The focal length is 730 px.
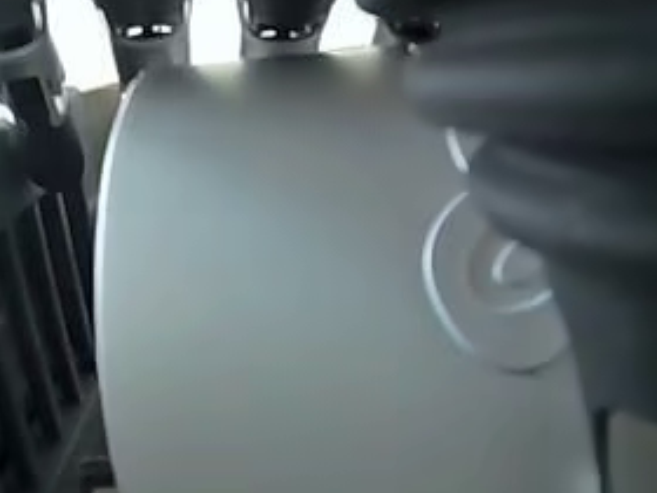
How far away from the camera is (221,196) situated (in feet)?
0.313

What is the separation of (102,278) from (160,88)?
3.1cm

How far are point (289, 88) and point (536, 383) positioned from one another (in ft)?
0.165

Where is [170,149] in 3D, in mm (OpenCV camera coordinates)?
(-22, -13, 101)

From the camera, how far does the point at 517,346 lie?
0.272 ft

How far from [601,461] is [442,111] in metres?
0.039

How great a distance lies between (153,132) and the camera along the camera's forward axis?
0.337 ft

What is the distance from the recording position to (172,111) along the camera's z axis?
0.345 feet

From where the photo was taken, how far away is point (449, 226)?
0.277ft

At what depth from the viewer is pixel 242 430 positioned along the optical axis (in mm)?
92

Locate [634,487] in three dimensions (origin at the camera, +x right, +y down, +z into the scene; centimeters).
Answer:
(3.0, 2.4, 7.1)

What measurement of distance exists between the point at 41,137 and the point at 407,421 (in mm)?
93

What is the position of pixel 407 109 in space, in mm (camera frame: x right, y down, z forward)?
(9, -16, 92)

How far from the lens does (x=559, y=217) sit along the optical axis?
0.191 feet

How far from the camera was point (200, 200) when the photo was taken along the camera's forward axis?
0.096 metres

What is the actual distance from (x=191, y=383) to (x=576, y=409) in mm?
47

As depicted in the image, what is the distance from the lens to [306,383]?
9.1 cm
